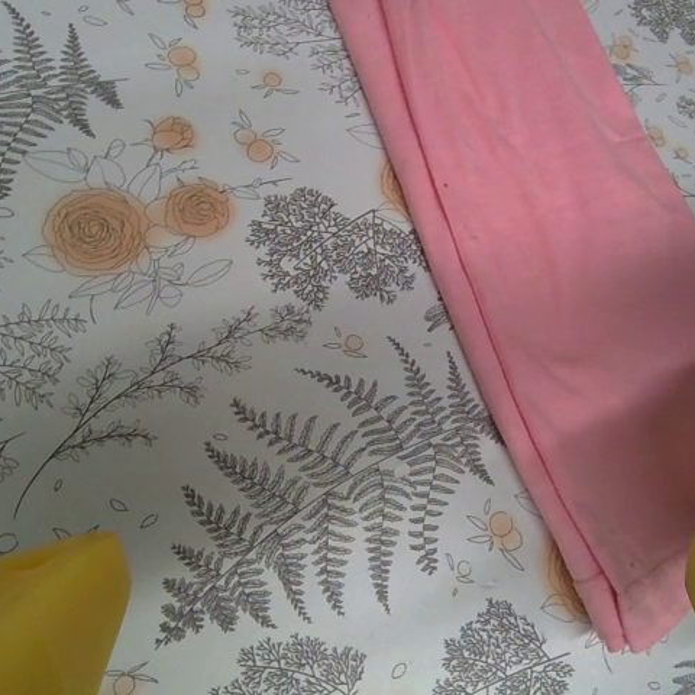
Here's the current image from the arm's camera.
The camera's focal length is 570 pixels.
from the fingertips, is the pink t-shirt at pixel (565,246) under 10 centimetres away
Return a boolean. False
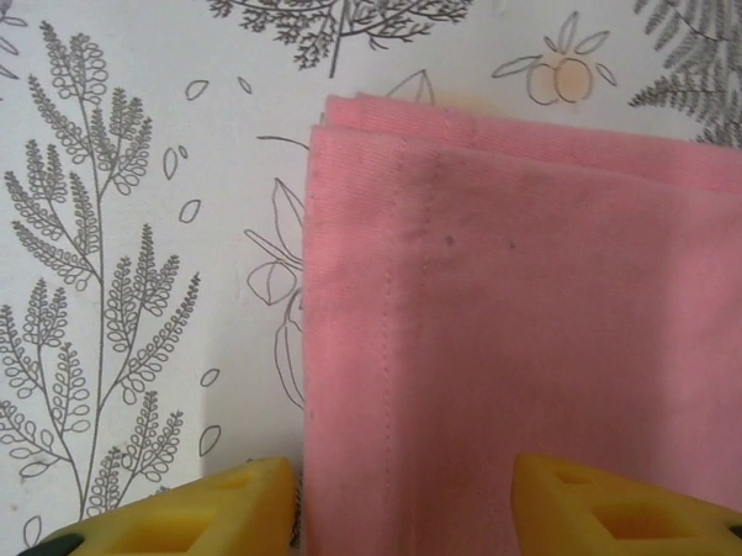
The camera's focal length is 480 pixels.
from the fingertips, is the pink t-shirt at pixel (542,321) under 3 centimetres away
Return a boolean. False
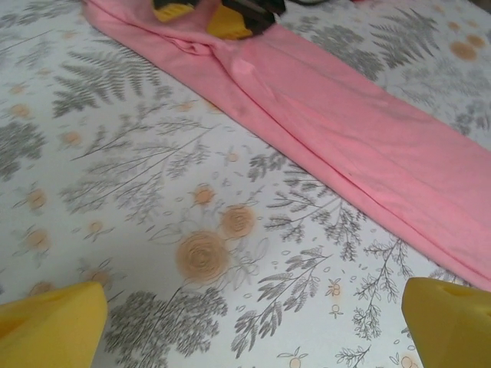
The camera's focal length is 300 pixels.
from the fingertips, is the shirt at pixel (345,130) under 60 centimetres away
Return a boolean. True
